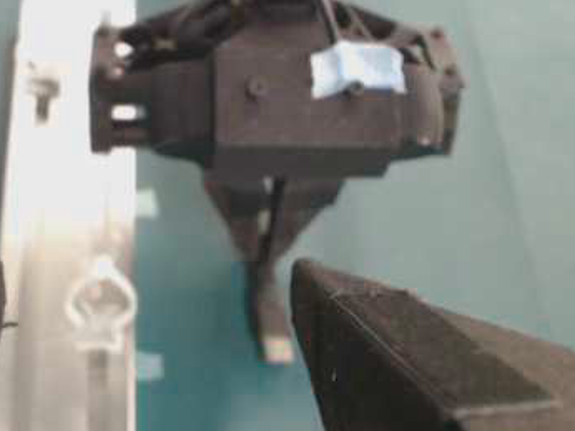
Measured from the camera, the surface at <514, 396> is 9.0 centimeters away.
The photo places the surface at <557, 195> at a depth of 55.5 centimeters.
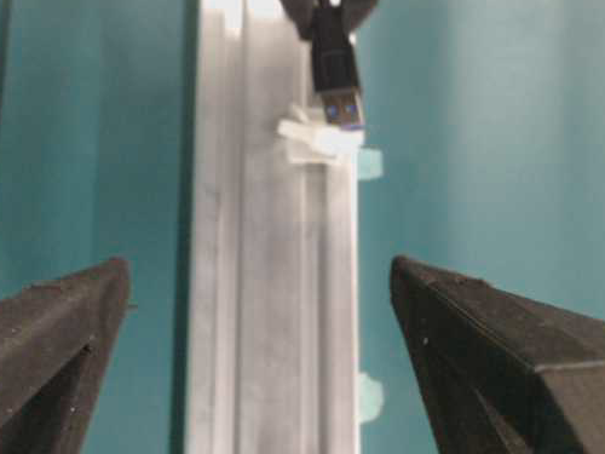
Measured from the camera, the surface at <16, 58> is 32.0 centimeters away.
The photo places the surface at <41, 228> at a depth of 30.2 centimeters.
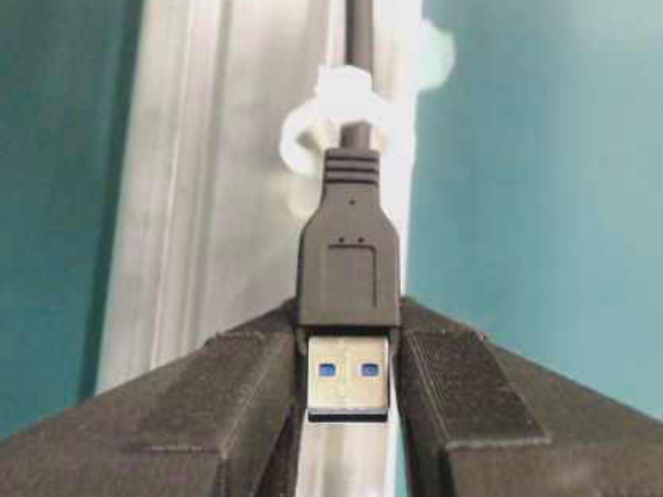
Measured from the camera, the surface at <625, 380> is 23.0 centimeters away.
The photo places the surface at <78, 229> at a depth of 23.5 centimeters.
